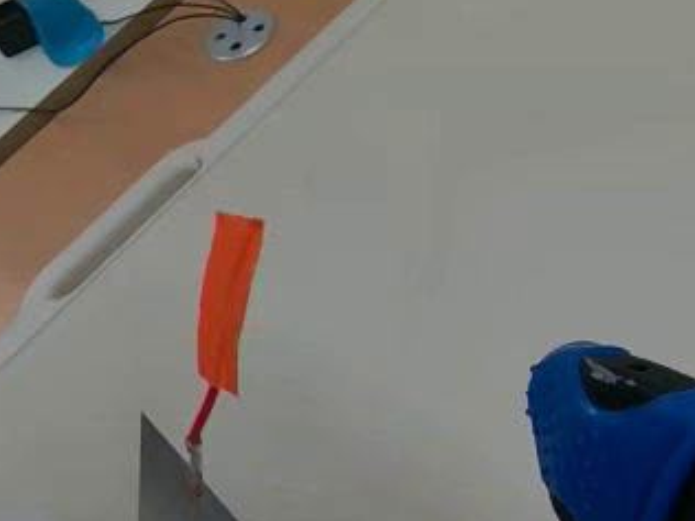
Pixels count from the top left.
- The spot at (x=177, y=218) — depth (inches)?
- Roughly 16.4 inches from the viewpoint.
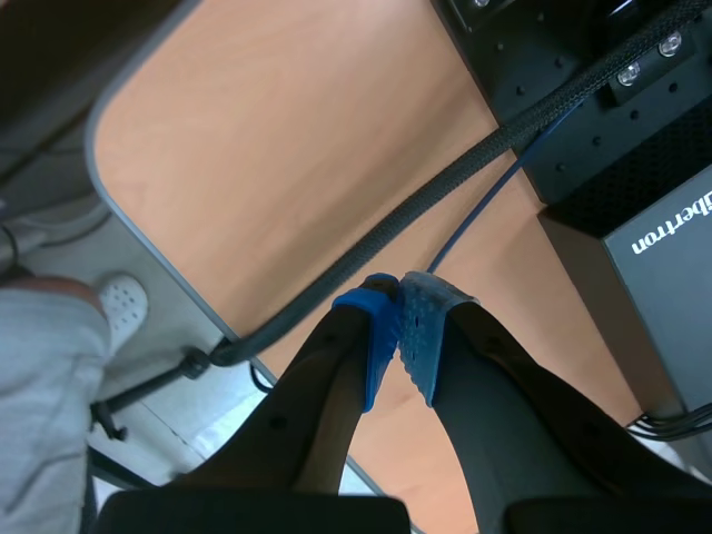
- The spot at (x=314, y=204) — depth (inches)?
- Roughly 11.6 inches from the viewpoint.
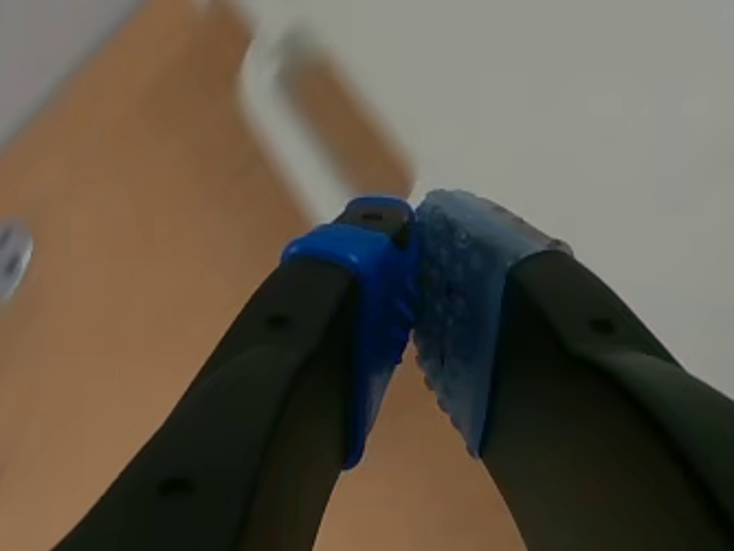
- The spot at (x=302, y=442) — depth (inches)?
- Roughly 3.4 inches from the viewpoint.
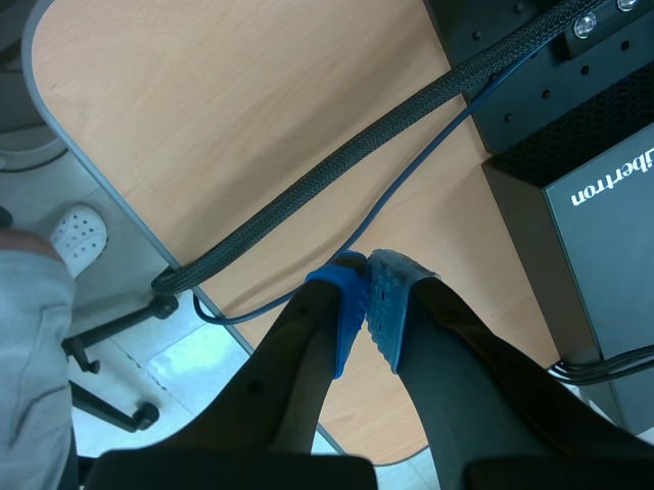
- The spot at (x=462, y=441) — depth (inches)?
- Roughly 3.1 inches from the viewpoint.
